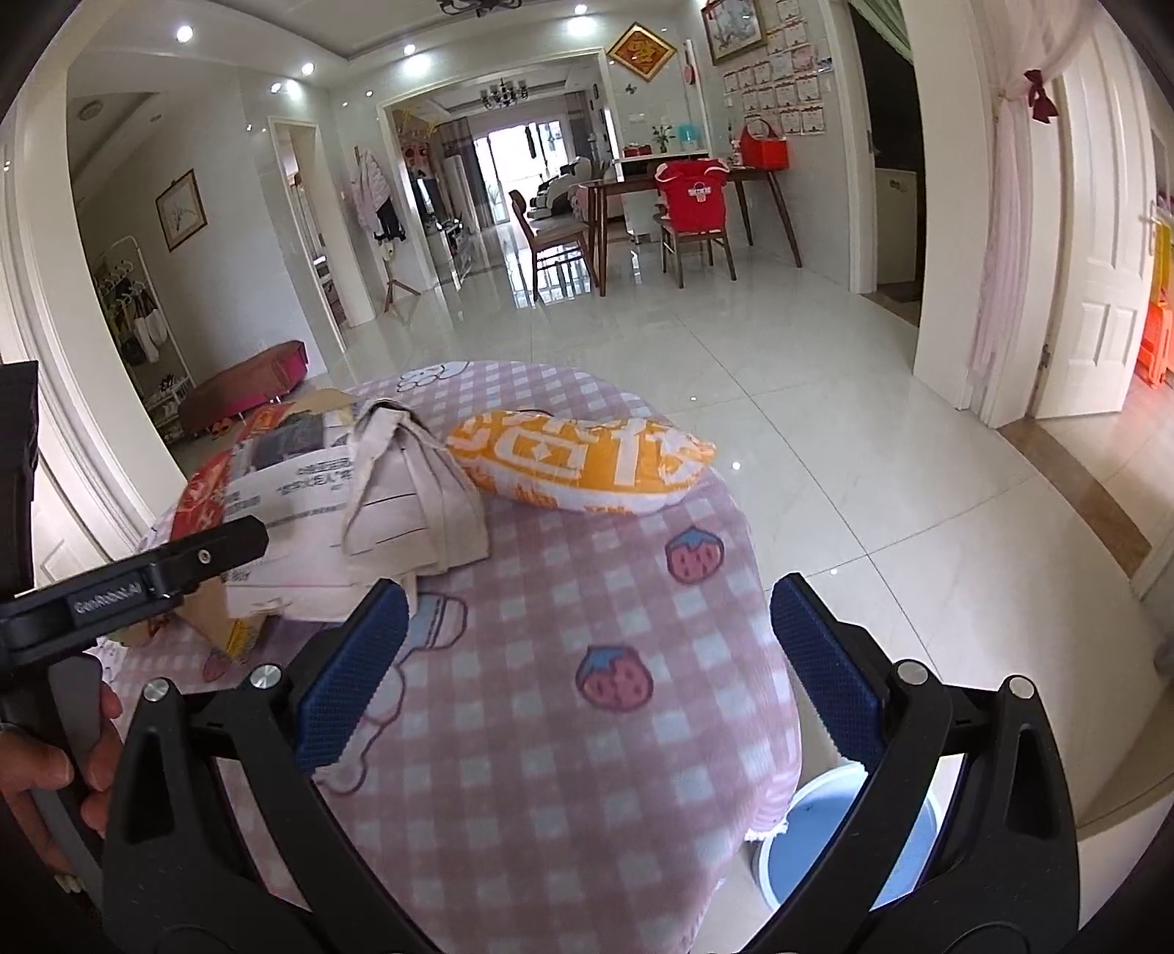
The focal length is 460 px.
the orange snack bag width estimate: 41 millimeters.
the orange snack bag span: 121 millimeters.
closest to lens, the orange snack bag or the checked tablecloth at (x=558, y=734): The checked tablecloth.
